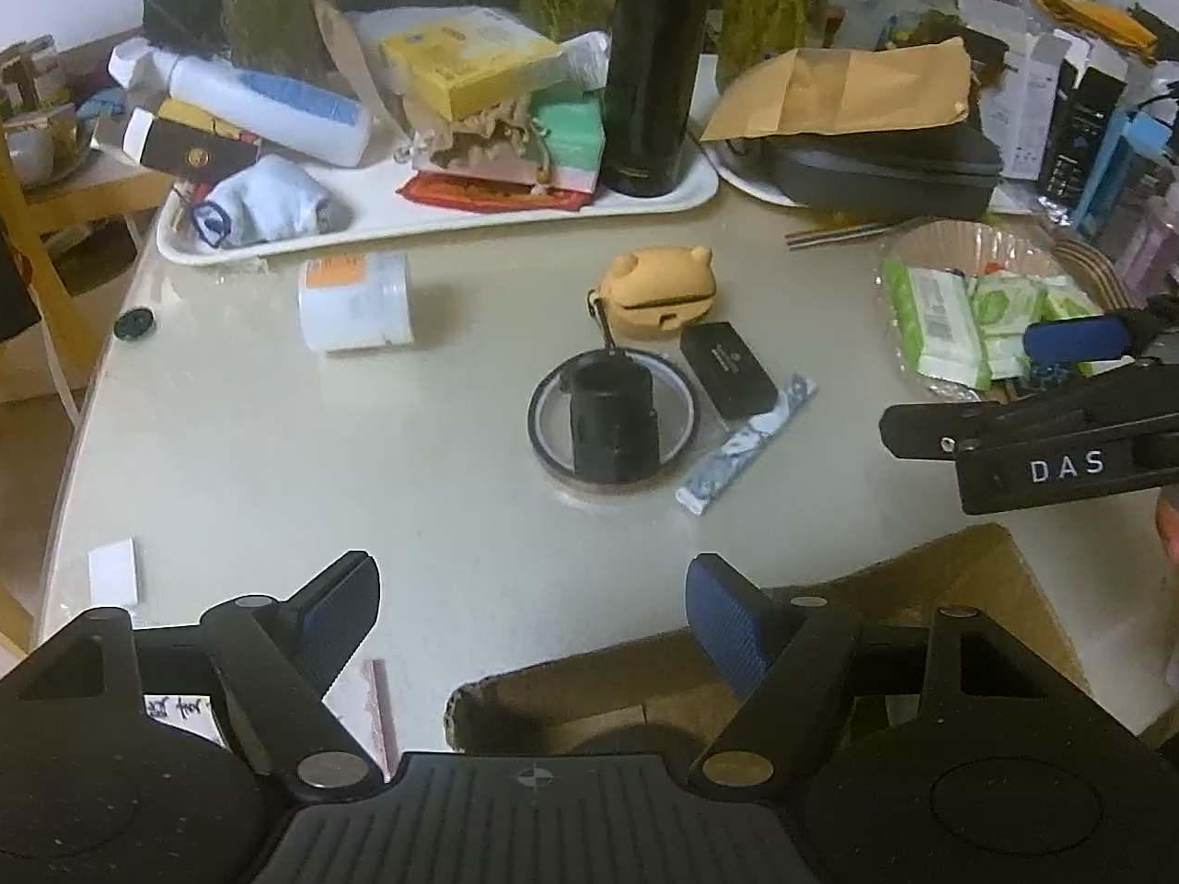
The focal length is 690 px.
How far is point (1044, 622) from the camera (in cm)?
20.8
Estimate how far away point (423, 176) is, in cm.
49.9
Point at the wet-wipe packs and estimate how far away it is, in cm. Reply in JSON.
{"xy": [945, 327], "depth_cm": 36.8}
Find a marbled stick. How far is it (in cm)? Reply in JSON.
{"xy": [747, 447], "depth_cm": 34.5}
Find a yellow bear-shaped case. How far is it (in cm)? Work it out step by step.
Position in the image: (660, 281)
Edges: (645, 249), (660, 337)
Apparent size = sqrt((660 - 645)^2 + (337 - 249)^2) = 89 px
Real size ≈ 5.2 cm
Depth = focal length * real size / apparent size = 690 * 5.2 / 89 = 40.3 cm
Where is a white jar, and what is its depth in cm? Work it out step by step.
Position in the image: (354, 304)
Edges: (349, 256), (359, 350)
Apparent size = sqrt((359 - 349)^2 + (350 - 256)^2) = 95 px
Real size ≈ 5.2 cm
Depth = focal length * real size / apparent size = 690 * 5.2 / 95 = 37.8 cm
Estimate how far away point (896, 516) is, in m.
0.329
